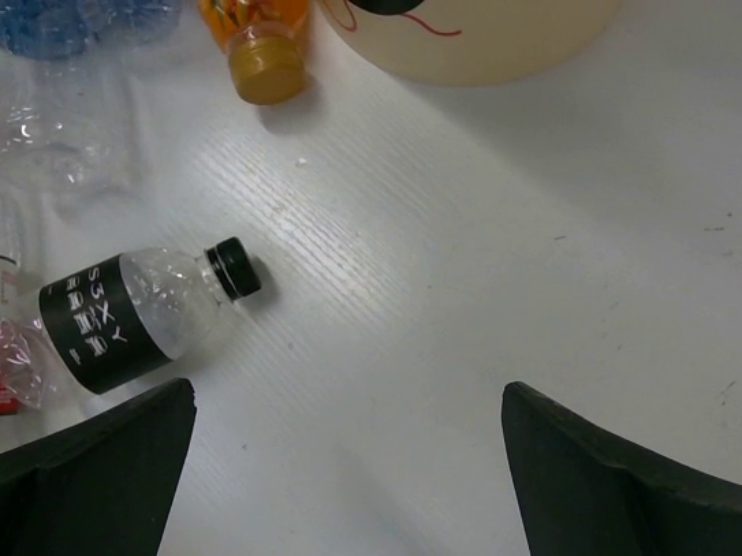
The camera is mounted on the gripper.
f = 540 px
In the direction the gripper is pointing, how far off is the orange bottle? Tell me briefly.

Still 0.217 m.

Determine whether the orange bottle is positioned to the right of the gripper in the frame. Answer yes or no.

No.

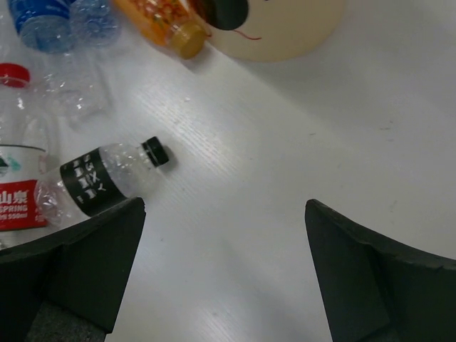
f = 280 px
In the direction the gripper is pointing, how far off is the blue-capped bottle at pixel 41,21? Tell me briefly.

Still 0.243 m.

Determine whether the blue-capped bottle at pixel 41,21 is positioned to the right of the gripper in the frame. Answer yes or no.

No.

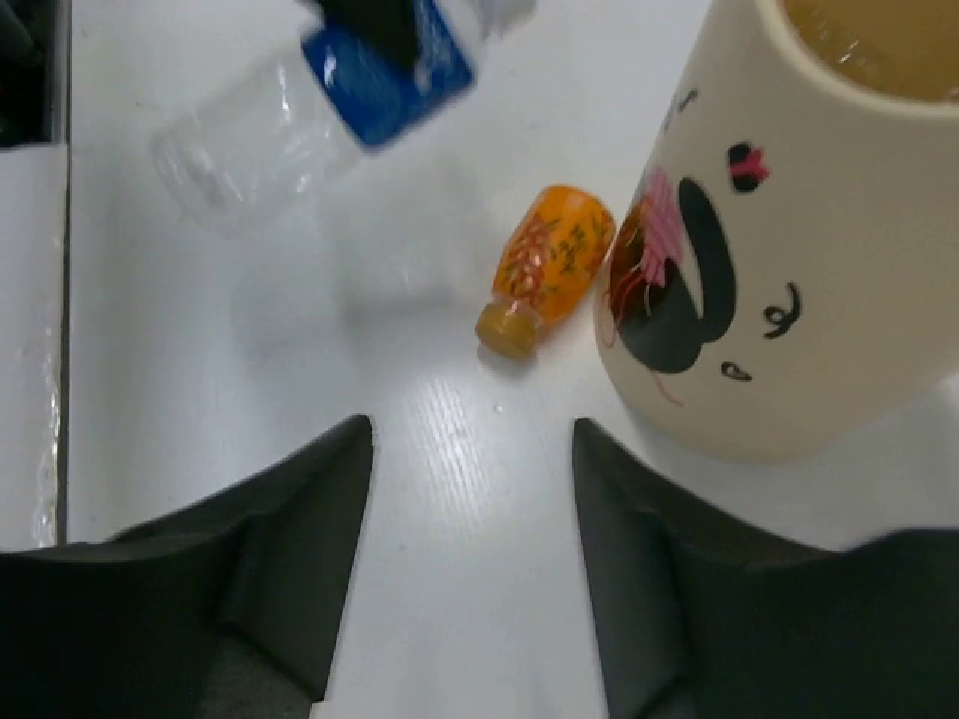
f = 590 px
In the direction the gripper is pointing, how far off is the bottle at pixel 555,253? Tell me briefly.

Still 0.213 m.

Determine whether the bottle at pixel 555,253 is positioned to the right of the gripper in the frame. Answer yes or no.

Yes.

